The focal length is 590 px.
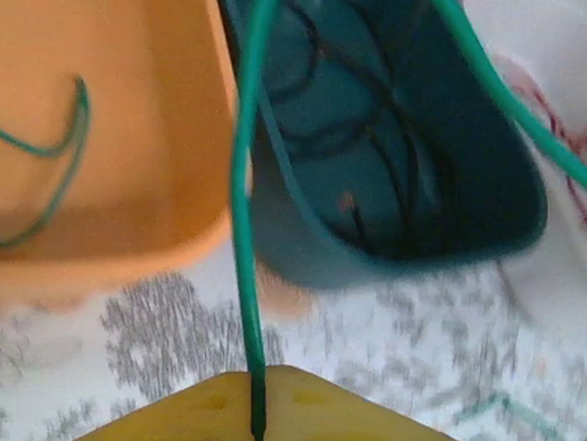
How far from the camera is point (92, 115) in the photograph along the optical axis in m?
0.27

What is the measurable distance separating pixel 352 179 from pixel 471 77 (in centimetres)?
9.1

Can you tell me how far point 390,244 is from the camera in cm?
33.4

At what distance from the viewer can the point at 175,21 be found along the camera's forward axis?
0.28 metres

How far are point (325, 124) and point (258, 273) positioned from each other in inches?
4.27

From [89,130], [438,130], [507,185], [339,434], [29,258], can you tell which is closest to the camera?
[339,434]

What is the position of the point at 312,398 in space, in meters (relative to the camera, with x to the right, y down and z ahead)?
(0.002, 0.024, 0.082)

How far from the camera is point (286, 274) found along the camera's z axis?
0.28m

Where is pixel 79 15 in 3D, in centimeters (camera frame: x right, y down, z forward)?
(-11.1, -10.6, 29.0)

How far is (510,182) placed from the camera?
0.33 m

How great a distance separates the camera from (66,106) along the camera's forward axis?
0.27 metres

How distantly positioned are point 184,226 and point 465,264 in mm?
126

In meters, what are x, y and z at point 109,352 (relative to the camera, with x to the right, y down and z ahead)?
(-0.075, 0.054, 0.238)

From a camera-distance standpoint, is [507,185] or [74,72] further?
[507,185]

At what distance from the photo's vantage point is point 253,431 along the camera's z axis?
2.87 inches

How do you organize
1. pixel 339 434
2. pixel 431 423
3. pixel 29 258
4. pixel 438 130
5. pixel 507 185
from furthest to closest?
pixel 438 130, pixel 507 185, pixel 431 423, pixel 29 258, pixel 339 434

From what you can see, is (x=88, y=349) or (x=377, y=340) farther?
(x=377, y=340)

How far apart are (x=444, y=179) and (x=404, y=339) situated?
0.10 metres

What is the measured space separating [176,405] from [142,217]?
0.19 meters

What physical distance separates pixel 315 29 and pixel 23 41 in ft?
0.59

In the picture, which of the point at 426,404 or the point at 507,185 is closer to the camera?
the point at 426,404

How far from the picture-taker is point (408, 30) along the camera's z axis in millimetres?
373

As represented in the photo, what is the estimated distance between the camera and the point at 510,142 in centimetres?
32.7
